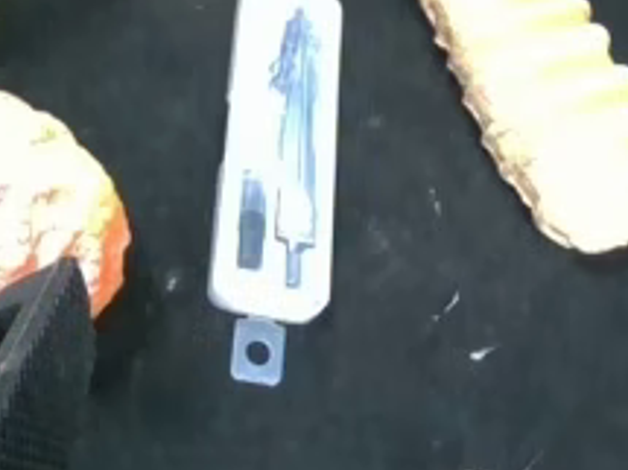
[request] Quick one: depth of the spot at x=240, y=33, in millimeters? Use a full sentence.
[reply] In this image, the depth of the spot at x=240, y=33 is roughly 330 mm.
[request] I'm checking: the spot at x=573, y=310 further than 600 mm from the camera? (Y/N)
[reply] N
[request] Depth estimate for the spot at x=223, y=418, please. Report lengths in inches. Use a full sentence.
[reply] Looking through the camera, the spot at x=223, y=418 is about 10.5 in away.
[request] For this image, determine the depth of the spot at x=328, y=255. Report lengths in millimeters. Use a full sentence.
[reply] The distance between the lens and the spot at x=328, y=255 is 300 mm.
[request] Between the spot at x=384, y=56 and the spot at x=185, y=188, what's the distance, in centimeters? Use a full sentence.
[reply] The vector from the spot at x=384, y=56 to the spot at x=185, y=188 has a length of 10.2 cm.
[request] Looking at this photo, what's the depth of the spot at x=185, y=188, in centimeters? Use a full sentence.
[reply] The distance between the lens and the spot at x=185, y=188 is 29.9 cm.
